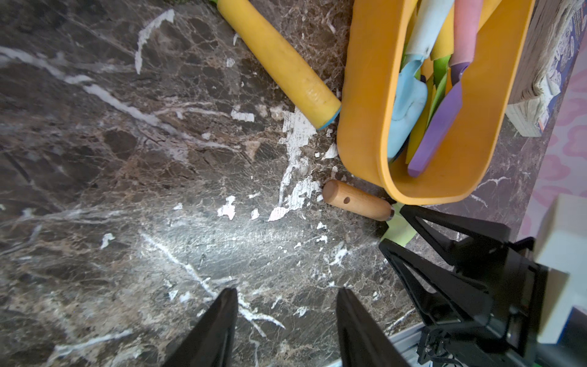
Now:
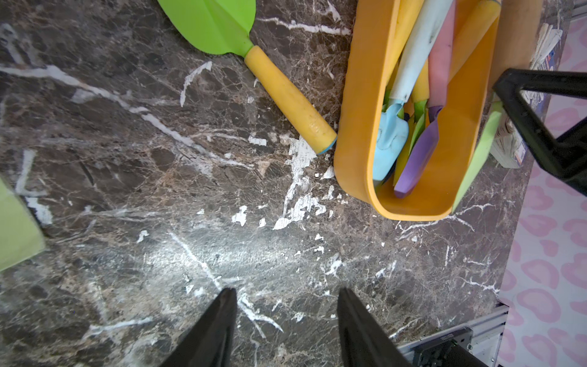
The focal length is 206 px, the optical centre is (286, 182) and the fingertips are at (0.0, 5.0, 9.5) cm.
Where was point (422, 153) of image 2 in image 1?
[442, 123]
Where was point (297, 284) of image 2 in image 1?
[299, 278]
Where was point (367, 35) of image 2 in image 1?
out of view
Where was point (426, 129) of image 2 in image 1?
[448, 93]
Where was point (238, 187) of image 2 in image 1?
[222, 174]
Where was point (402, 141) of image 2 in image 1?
[419, 109]
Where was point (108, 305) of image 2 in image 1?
[75, 322]
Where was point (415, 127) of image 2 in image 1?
[436, 90]
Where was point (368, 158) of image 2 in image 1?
[382, 132]
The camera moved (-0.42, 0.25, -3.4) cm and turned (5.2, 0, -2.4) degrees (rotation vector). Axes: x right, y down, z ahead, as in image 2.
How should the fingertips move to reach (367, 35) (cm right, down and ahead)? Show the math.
Same point in image 1: out of view, so can't triangulate
Depth by eye ≈ 18.8 cm
Right of the camera ≈ 7.5 cm
Down from the camera ≈ -12.6 cm
Offset = (right, down, depth) - fingertips = (7.5, -12.6, 18.8) - (0.0, 5.0, 9.5) = (7.5, -17.6, 9.3) cm
Between the fingers? no
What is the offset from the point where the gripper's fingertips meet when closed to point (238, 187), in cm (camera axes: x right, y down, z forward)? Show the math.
Same point in image 1: (222, 174)
Lens distortion: small
Corrected for the turn = (222, 174) rotated by (-5.2, 0, 2.4) degrees = (222, 190)
Disparity in x = 222 - 238 = -16 px
Pixels from centre = 222 - 286 = -64 px
Depth = (focal length · move right - pixels from centre · move ahead) / disparity = (206 · (-0.42) - (-64) · (-3.4)) / (-16) = (-86.52 - 217.6) / (-16) = -304.12 / (-16) = 19.0 cm
Right of the camera = (x - centre x) · depth / focal length = (238 - 286) · 19.0 / 206 = -4.4 cm
Down from the camera = (y - centre y) · depth / focal length = (187 - 182) · 19.0 / 206 = 0.5 cm
Offset = (right, down, depth) - fingertips = (-4.4, 0.5, 19.0) - (0.0, 5.0, 9.5) = (-4.4, -4.5, 9.5) cm
Between the fingers? no
